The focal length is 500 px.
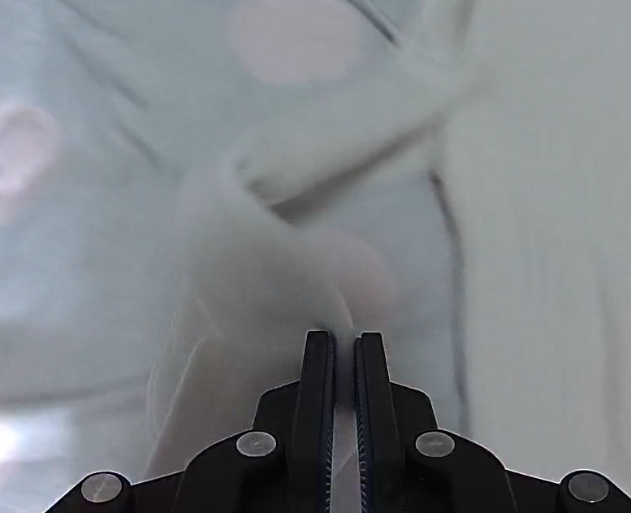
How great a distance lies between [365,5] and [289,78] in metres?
0.071

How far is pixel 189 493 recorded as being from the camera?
0.234 feet

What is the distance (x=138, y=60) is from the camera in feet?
0.856

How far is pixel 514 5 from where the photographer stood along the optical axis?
0.874 ft

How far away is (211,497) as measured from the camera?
71mm

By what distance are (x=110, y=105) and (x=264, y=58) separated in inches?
3.55

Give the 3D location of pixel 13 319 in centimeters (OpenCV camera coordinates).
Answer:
(-14.9, 3.3, 21.4)

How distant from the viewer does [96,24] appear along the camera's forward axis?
0.884ft

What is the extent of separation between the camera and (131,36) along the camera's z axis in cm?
26.7

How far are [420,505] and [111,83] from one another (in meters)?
0.265

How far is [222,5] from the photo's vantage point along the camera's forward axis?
0.273 m

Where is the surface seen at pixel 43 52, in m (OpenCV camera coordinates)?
(-0.173, -0.124, 0.263)

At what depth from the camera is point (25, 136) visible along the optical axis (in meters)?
0.247

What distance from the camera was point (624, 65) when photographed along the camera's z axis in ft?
0.859

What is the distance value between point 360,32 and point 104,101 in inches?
5.93

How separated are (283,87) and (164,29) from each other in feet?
0.288

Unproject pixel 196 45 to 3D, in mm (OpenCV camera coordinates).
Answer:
(-69, -120, 265)
